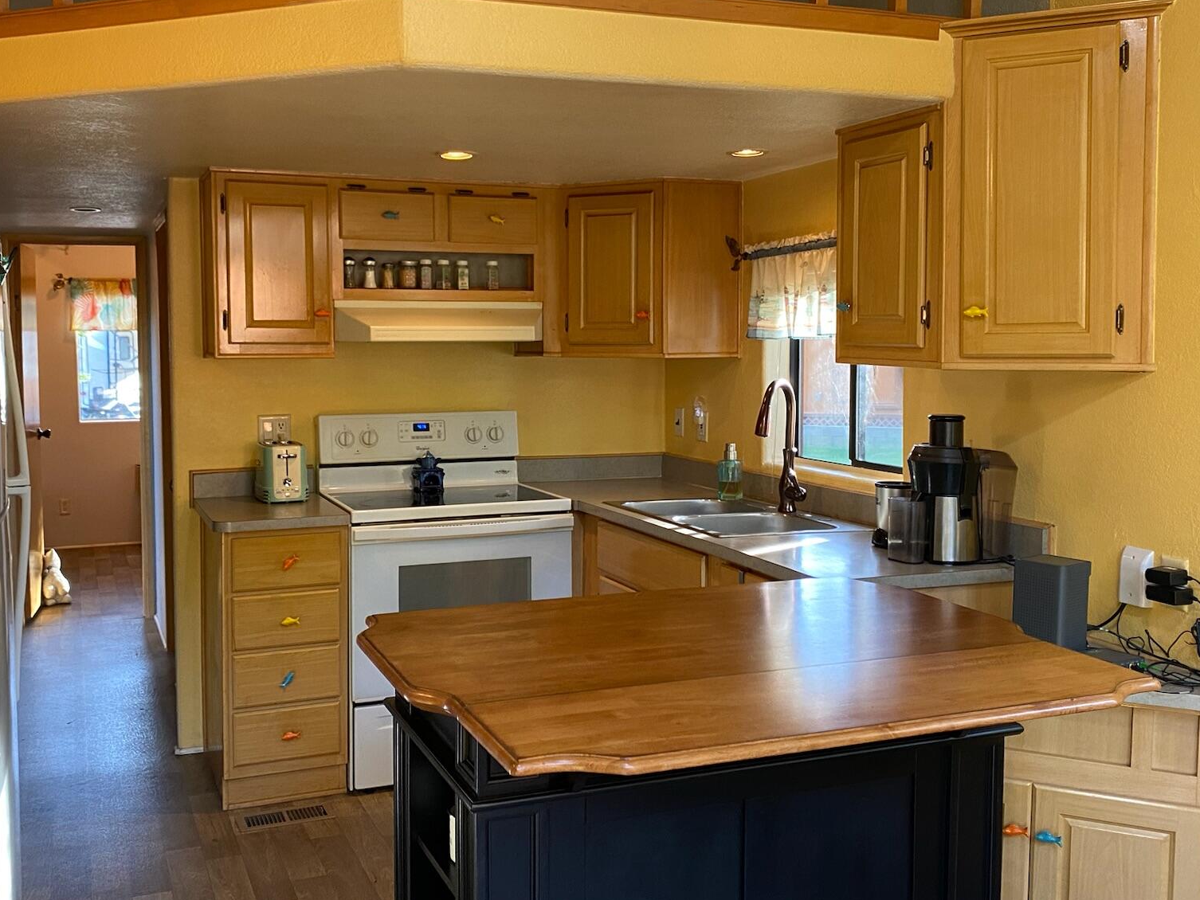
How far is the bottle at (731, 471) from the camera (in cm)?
433.3
